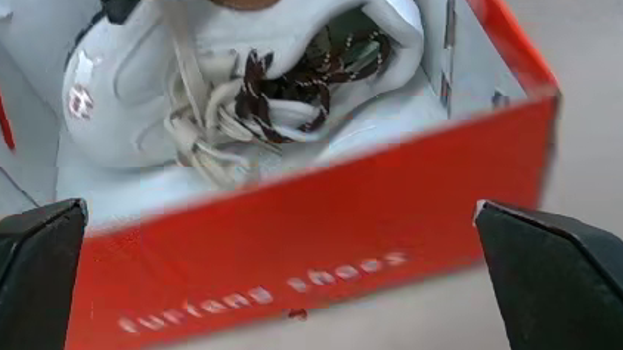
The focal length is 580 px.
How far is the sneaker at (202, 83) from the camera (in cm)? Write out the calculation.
Actual size ≈ 14.4 cm
Endpoints: (64, 107), (423, 45)
Size in pixels = √((423 - 64)² + (107 - 45)²) = 364 px
Distance = focal length × actual size / size in pixels = 580 × 14.4 / 364 = 22.9 cm
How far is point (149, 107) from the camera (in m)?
0.234
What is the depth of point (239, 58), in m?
0.220
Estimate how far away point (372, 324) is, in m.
0.193
